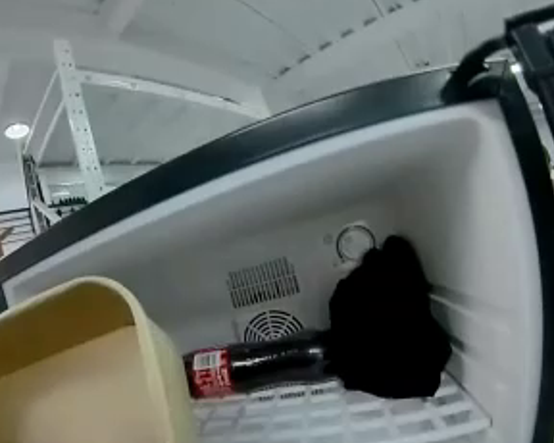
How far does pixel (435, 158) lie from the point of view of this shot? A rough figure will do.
20 cm
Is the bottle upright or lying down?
The bottle is lying on its side.
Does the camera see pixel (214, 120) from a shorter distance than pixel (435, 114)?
no
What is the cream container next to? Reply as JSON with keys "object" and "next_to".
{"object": "cream container", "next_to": "bottle"}
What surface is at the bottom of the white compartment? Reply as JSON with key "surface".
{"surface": "white slotted rack"}
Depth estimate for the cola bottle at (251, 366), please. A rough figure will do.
29 cm
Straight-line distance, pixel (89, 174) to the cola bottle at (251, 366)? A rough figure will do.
67 cm
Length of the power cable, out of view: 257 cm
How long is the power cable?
257 cm
